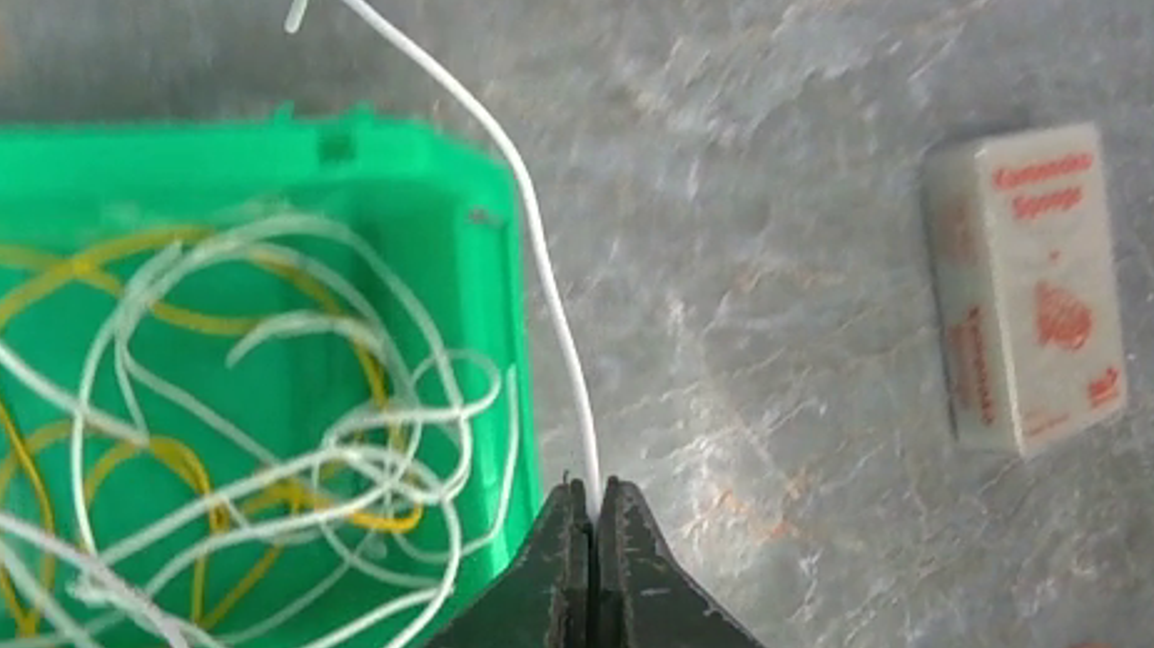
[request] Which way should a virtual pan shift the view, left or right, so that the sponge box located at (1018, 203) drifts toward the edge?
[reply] left
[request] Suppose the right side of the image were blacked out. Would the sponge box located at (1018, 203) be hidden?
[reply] yes
